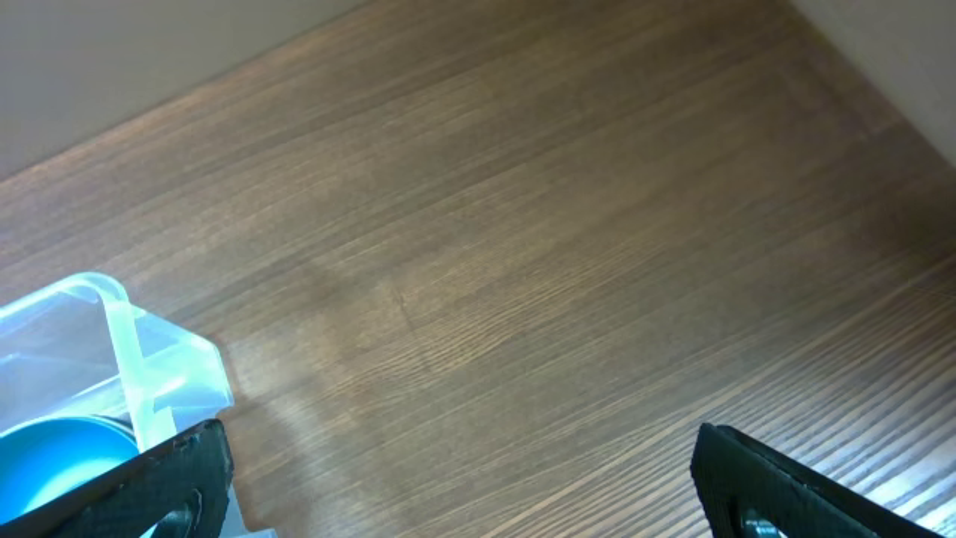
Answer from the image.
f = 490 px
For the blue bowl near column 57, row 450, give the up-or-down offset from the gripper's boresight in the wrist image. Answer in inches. down: 7.7 in
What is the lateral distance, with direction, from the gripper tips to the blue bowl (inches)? left: 12.0 in
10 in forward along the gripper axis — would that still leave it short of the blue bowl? no
